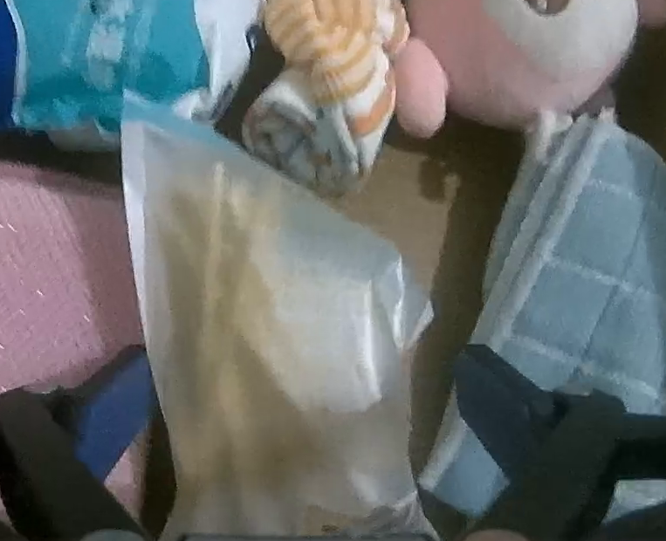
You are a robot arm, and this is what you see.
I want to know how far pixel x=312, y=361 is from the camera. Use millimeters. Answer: 162 millimeters
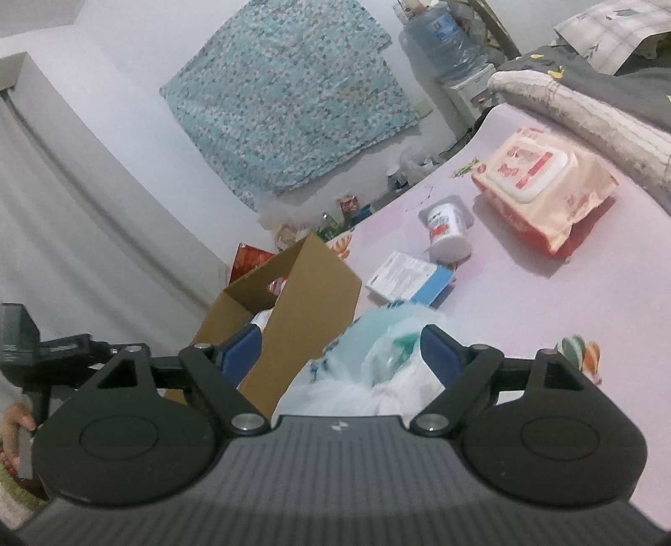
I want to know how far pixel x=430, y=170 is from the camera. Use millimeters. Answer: 1689 millimeters
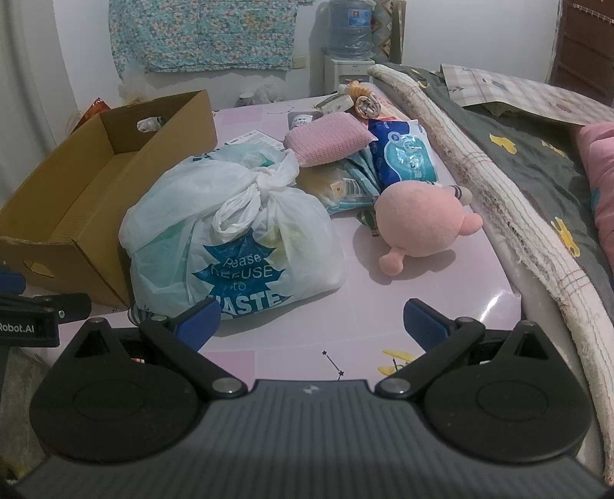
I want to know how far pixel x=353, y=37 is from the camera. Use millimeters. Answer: 1274 millimeters
